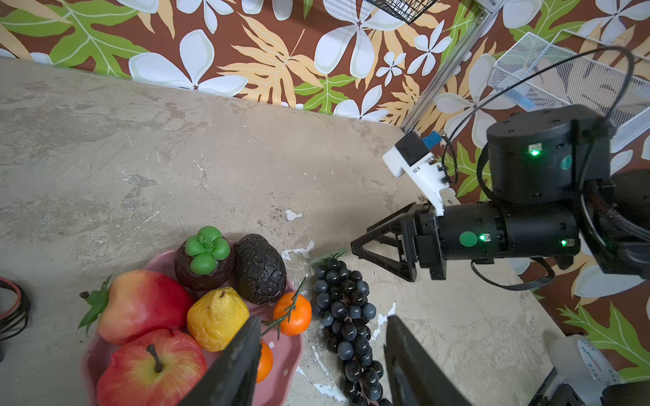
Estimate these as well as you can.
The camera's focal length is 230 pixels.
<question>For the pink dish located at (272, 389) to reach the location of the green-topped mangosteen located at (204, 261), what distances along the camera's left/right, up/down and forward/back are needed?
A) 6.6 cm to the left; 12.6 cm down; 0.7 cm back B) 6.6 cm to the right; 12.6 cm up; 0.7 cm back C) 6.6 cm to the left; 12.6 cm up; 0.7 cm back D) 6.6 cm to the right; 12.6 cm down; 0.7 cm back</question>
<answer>C</answer>
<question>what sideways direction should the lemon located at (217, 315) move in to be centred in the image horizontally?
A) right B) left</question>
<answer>A</answer>
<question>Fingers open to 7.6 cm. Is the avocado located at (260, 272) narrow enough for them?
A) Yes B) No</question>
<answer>A</answer>
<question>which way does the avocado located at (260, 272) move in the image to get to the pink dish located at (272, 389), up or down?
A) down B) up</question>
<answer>A</answer>
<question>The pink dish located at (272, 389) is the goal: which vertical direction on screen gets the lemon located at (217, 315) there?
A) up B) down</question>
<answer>B</answer>
